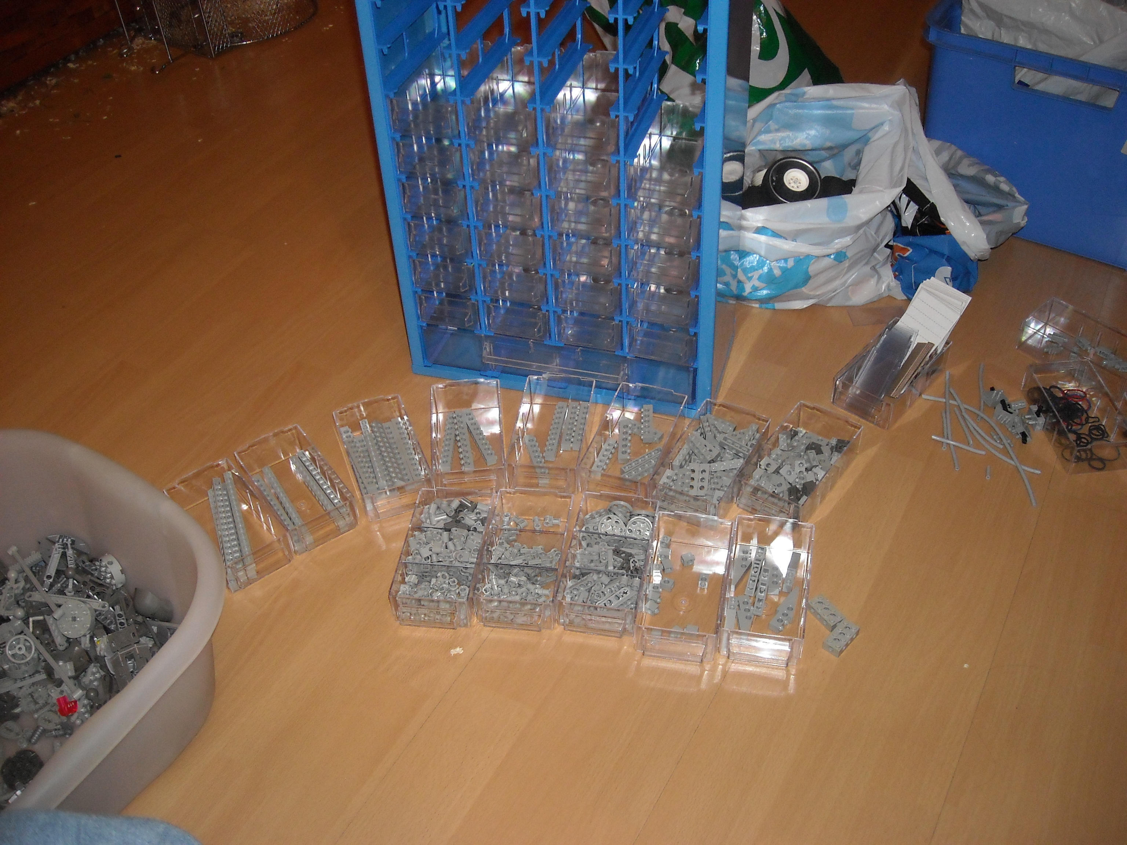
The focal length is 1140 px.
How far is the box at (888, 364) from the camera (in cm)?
115.5
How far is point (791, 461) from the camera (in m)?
1.062
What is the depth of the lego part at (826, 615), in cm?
94.7
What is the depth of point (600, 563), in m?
0.984
